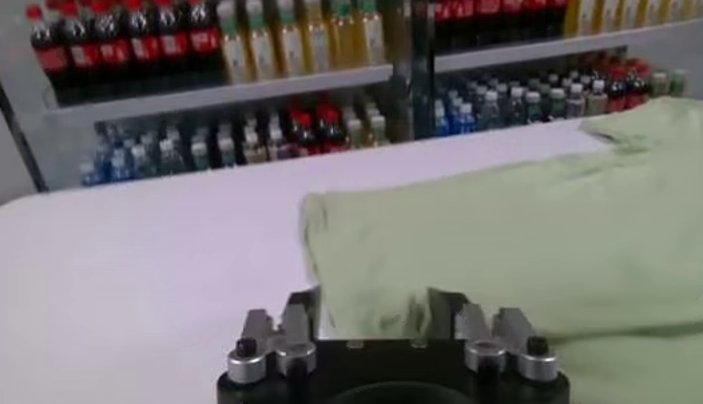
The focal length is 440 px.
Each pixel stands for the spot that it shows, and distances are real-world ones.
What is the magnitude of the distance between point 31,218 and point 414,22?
2.962 ft

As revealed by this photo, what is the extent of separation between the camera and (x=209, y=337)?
288 millimetres

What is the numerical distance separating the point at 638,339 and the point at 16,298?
0.434 metres

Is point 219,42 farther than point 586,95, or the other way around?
point 586,95

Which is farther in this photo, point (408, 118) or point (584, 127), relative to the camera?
point (408, 118)

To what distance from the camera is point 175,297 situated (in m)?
0.324

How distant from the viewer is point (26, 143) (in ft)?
3.413

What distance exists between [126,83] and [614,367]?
3.905 feet

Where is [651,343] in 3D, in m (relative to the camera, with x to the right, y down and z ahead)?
(0.173, 0.081, 0.254)

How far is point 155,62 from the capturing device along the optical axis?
108.7 cm

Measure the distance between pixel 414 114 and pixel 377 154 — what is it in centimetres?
70.3

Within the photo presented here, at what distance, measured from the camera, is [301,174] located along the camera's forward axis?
1.575 feet

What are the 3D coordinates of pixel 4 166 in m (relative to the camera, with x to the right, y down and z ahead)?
(-1.347, -0.138, 1.691)

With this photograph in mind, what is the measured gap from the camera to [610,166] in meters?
0.439

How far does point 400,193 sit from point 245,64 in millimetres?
844

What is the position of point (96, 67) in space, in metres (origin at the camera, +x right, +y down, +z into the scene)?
(-0.624, -0.329, 1.065)

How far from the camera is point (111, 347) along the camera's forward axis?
28.8cm

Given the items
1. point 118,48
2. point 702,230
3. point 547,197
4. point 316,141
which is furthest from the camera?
point 316,141

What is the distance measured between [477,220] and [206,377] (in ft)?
0.797

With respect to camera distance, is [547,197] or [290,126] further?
[290,126]

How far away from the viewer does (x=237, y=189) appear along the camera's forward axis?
464mm

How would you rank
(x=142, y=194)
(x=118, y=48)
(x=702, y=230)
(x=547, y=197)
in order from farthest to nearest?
(x=118, y=48), (x=142, y=194), (x=547, y=197), (x=702, y=230)

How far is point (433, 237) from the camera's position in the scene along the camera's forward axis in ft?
1.190
